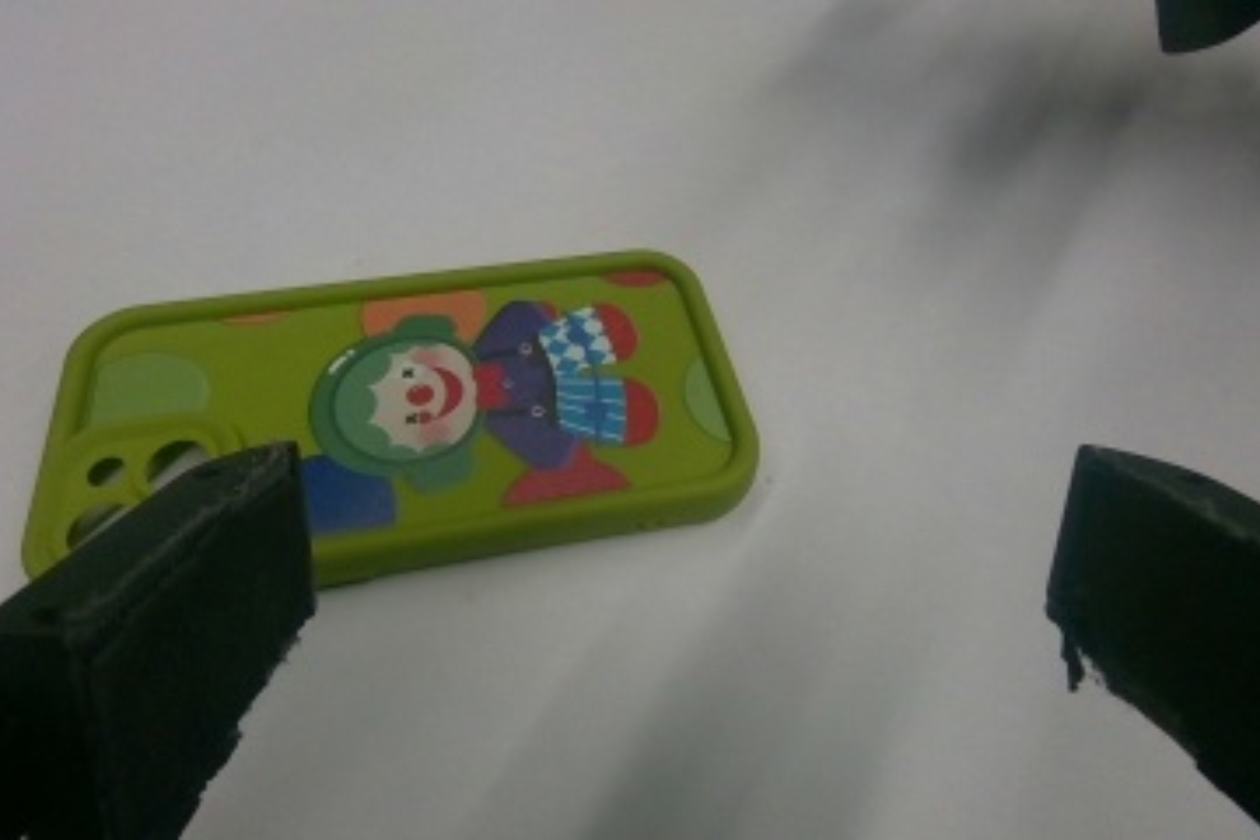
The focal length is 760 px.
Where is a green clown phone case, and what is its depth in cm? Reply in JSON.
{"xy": [505, 404], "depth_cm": 17.1}
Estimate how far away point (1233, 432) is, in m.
0.194
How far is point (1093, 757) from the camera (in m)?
0.146
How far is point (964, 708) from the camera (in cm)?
14.9
